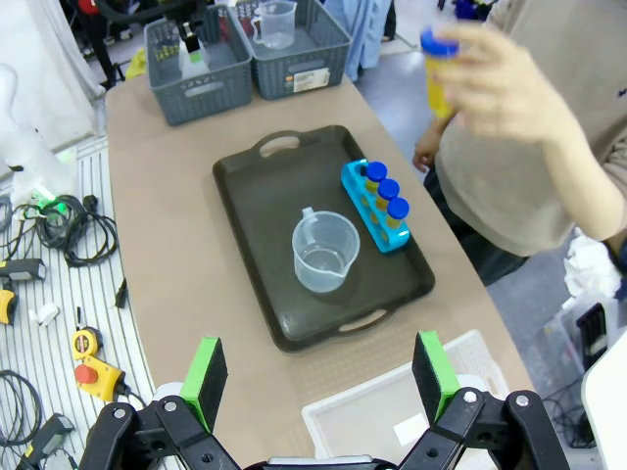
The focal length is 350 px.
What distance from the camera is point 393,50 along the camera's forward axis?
230.6cm

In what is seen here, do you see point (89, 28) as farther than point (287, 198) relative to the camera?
Yes

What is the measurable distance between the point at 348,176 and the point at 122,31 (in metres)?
2.768

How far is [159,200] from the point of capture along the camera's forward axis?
65.4 centimetres

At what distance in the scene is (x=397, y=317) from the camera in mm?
575

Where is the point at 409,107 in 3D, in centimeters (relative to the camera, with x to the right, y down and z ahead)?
(59.3, -83.2, 204.5)

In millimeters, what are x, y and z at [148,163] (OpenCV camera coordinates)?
(-353, -168, 691)

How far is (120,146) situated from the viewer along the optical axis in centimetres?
71.1

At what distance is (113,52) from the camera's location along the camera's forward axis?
2200 mm

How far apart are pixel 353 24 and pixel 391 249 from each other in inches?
60.81

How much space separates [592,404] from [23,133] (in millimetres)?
1384

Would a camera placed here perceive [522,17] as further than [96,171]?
No

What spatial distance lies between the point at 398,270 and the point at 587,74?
1.489 ft

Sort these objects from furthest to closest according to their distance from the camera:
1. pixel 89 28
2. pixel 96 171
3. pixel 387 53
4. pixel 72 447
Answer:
pixel 387 53, pixel 89 28, pixel 96 171, pixel 72 447

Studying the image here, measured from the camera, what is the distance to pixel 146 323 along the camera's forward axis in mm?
552

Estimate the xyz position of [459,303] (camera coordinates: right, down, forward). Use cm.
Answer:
(25.8, 10.9, 58.8)

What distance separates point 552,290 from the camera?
1.576 meters

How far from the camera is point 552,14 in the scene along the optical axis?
14.62 inches

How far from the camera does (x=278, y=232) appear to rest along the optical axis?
62.9cm

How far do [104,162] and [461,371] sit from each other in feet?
3.231

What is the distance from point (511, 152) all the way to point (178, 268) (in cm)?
63.1

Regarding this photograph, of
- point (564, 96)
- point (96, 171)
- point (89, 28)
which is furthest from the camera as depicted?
point (89, 28)

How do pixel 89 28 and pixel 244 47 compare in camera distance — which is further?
pixel 89 28
